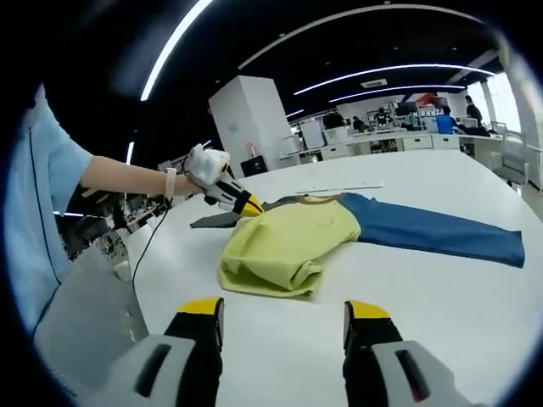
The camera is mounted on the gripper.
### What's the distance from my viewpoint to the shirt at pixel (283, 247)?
301 mm

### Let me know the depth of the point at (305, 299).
195 mm

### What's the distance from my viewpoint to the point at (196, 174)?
306 mm

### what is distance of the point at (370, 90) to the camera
4552 mm

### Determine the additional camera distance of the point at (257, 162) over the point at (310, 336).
2661 mm

